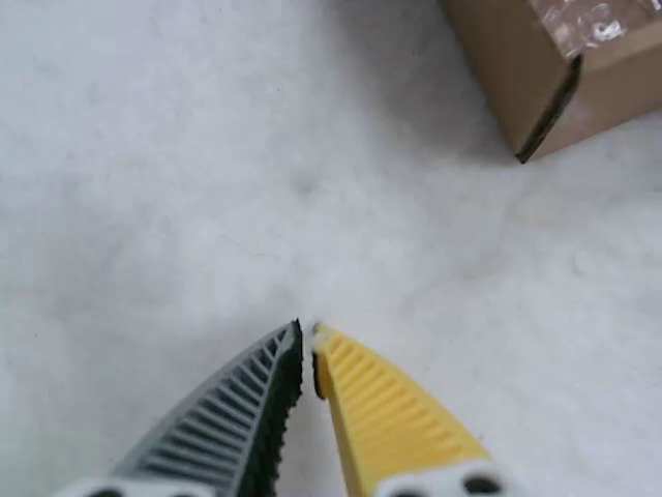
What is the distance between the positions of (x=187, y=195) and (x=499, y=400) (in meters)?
0.11

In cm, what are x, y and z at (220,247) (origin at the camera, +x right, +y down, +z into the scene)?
(-3.6, -0.1, 14.9)

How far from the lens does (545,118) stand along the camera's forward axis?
0.11m

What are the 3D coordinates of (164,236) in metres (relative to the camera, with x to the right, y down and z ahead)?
(-0.055, -0.005, 0.153)

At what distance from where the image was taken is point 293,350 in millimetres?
118

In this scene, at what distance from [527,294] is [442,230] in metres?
0.03

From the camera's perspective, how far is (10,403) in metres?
0.15

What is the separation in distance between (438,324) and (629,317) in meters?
0.05

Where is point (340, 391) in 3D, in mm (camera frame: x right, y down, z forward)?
(2, 31, 103)

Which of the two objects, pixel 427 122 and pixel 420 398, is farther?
pixel 427 122

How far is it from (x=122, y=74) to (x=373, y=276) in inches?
4.46

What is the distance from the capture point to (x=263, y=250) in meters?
0.15

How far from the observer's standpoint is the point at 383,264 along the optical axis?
0.456ft

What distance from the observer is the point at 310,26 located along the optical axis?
152mm

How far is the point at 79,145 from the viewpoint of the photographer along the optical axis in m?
0.16

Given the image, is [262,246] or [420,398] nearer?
[420,398]

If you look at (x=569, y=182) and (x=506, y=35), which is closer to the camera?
(x=506, y=35)

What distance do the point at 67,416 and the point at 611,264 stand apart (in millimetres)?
170

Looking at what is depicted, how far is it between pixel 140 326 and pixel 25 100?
0.09 metres

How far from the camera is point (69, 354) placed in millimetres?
153

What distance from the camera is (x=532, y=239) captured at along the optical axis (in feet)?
0.43
